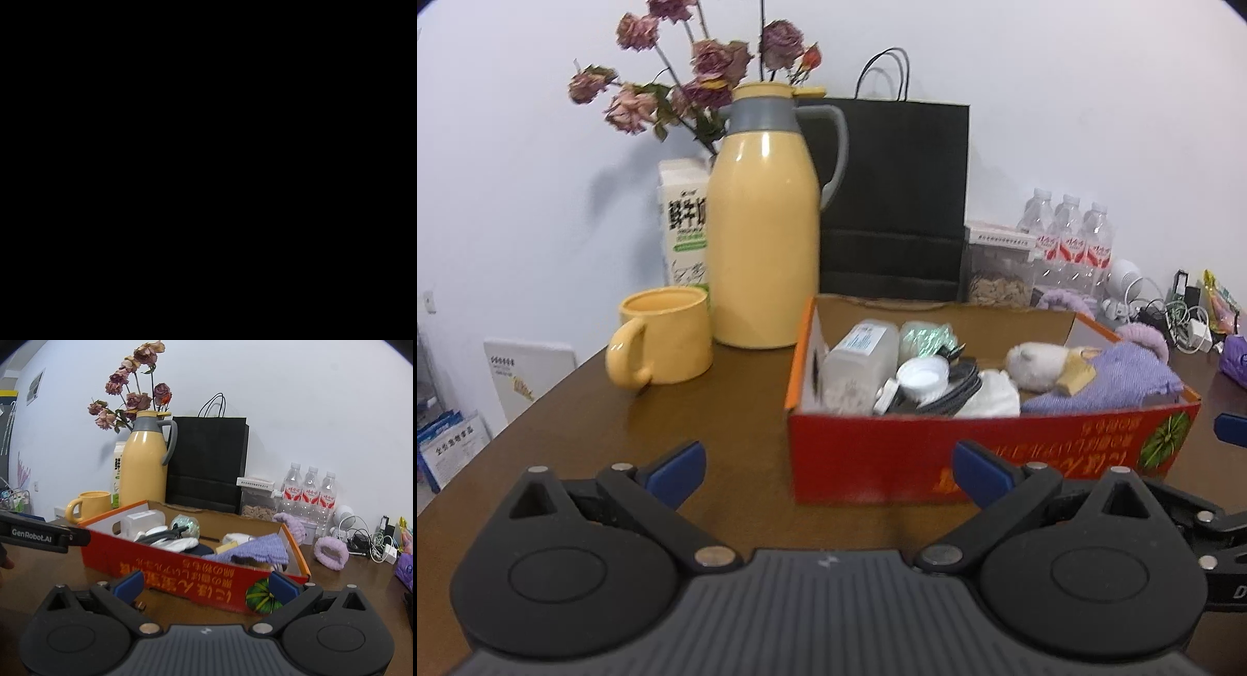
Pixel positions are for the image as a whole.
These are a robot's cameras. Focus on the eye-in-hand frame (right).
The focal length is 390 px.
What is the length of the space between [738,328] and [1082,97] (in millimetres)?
724

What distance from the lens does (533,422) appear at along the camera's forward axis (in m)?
0.281

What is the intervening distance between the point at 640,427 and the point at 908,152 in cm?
47.8

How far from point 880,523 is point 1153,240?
0.806 metres

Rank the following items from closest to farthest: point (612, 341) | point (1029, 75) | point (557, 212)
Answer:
point (612, 341)
point (1029, 75)
point (557, 212)

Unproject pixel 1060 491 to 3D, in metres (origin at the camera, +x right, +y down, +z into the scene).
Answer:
(0.059, 0.037, 0.081)

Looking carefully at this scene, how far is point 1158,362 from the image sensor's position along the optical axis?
23.2cm

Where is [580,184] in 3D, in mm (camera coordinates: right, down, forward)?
(-529, -344, 641)

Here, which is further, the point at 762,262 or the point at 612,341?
the point at 762,262

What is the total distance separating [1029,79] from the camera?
497mm

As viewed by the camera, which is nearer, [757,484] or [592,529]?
[592,529]

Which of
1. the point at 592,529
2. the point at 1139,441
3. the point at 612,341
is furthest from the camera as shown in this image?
the point at 612,341

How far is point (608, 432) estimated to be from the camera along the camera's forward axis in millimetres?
285

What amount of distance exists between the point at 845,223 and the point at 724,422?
1.152 ft

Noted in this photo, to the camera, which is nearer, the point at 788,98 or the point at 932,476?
the point at 932,476

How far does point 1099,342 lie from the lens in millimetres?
359

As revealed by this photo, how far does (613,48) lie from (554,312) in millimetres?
617

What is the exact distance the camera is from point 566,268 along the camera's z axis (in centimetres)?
71.4

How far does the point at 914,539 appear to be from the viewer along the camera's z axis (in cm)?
20.4

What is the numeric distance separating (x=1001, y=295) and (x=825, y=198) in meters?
0.297

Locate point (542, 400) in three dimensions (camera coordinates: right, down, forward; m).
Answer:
(-0.298, 0.055, 0.318)

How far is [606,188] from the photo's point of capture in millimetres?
643

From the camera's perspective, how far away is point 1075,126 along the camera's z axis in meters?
0.518
